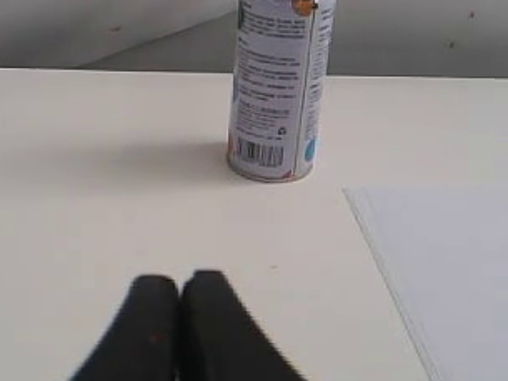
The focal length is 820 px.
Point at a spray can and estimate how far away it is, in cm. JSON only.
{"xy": [278, 84], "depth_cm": 50.8}
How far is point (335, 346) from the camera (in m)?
0.413
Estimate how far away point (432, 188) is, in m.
0.552
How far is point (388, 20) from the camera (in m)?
0.769
